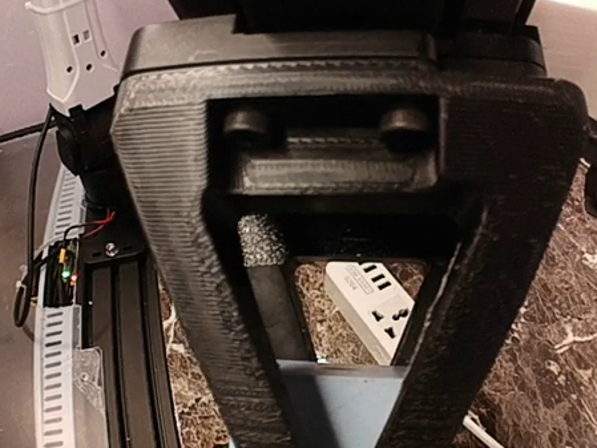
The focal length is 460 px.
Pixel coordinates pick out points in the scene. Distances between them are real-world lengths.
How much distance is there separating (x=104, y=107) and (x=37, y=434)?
295 mm

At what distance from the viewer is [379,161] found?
0.062 m

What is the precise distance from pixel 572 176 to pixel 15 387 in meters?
0.443

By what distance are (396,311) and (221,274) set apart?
33.0cm

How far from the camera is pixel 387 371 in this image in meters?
0.072

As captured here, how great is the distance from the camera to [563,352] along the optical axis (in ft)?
1.201

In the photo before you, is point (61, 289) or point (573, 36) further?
point (61, 289)

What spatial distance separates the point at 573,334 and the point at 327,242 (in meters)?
0.391

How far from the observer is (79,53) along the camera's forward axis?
1.129 ft

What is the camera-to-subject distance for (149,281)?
43.0 centimetres

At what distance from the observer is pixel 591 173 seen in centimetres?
9.4

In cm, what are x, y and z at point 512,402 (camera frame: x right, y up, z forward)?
(18.1, -15.2, 33.8)

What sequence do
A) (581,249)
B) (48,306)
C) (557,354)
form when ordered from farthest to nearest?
(581,249) → (48,306) → (557,354)

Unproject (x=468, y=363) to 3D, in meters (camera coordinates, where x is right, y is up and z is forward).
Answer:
(0.023, -0.019, 0.058)

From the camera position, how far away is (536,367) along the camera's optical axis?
359mm

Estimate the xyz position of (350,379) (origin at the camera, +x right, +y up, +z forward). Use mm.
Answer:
(8, -25, 70)

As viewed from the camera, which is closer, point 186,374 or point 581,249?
point 186,374

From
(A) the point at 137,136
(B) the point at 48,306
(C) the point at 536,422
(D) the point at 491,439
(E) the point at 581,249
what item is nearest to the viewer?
(A) the point at 137,136

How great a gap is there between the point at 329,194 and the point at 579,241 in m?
0.513

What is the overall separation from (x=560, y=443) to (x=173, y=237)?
0.385 meters

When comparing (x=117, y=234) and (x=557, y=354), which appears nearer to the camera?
(x=557, y=354)

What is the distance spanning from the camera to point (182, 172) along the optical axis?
60 mm

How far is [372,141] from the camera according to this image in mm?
62
